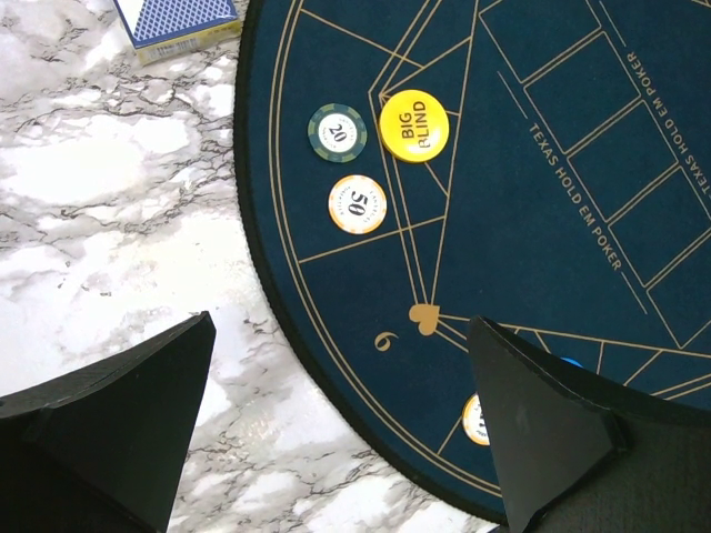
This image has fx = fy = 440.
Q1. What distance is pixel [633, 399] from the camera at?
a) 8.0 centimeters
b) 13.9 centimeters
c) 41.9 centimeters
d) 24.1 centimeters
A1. a) 8.0 centimeters

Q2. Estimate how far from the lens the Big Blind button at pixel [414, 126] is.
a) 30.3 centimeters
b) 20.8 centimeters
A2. a) 30.3 centimeters

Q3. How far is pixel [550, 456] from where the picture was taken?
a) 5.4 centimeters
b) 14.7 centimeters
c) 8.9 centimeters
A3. c) 8.9 centimeters

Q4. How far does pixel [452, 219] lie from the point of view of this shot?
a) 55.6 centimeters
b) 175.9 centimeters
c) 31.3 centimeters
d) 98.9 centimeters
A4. c) 31.3 centimeters

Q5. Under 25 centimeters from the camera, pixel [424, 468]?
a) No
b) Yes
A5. a) No

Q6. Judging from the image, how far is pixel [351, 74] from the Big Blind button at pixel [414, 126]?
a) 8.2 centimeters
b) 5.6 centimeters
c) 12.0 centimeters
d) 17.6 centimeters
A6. b) 5.6 centimeters

